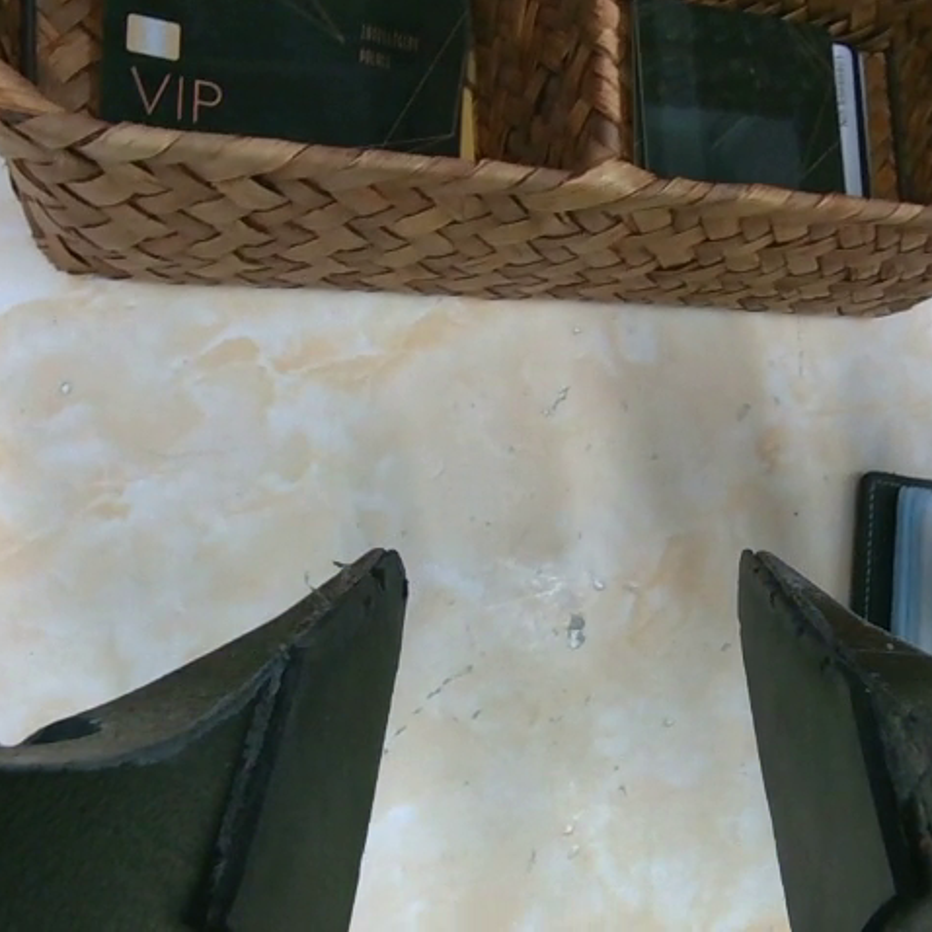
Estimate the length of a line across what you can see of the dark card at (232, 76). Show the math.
Real size ≈ 8.6 cm
Opposite edges: (102, 76), (463, 76)
Apparent size = 463 - 102 = 361 px
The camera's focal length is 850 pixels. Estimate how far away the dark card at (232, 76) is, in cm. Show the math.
Depth = focal length * real size / apparent size = 850 * 8.6 / 361 = 20.2 cm
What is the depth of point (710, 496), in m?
0.254
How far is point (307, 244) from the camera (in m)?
0.174
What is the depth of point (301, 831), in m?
0.094
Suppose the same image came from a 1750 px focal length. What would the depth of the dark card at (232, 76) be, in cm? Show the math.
Depth = focal length * real size / apparent size = 1750 * 8.6 / 361 = 41.7 cm
